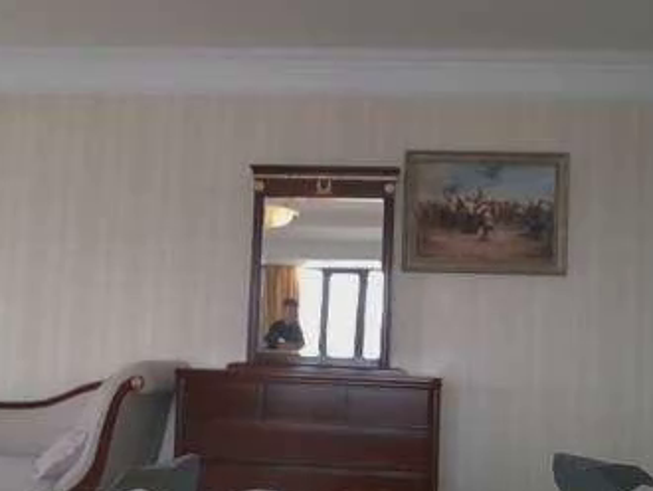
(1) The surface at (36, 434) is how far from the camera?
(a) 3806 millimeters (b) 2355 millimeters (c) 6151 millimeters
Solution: a
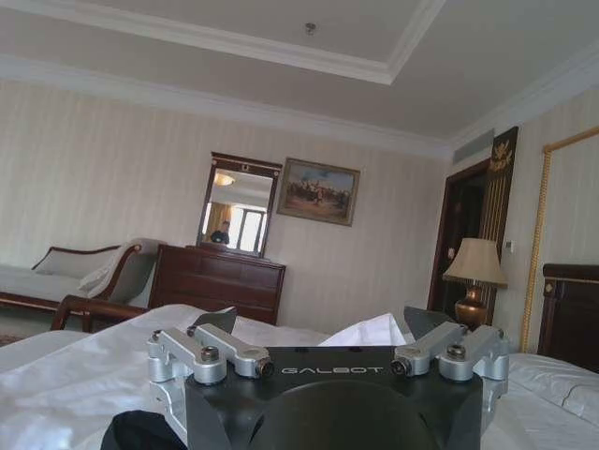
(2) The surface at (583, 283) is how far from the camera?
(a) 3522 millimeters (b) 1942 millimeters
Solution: b
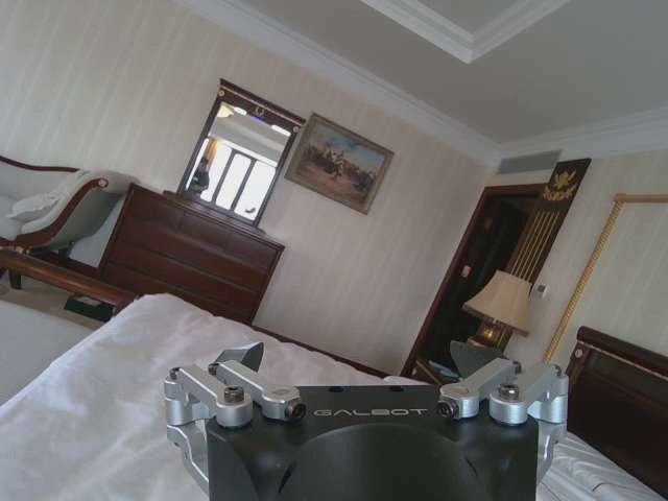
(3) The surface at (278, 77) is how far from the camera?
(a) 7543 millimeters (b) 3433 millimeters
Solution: b
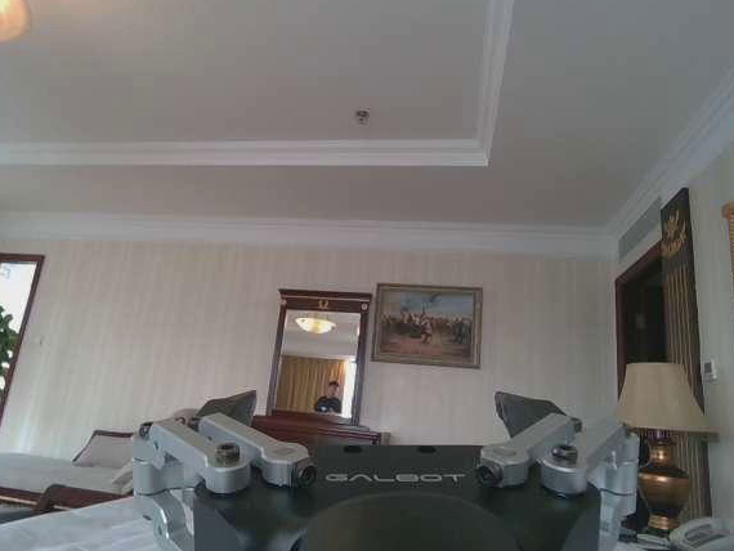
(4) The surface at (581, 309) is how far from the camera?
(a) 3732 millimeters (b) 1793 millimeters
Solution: a
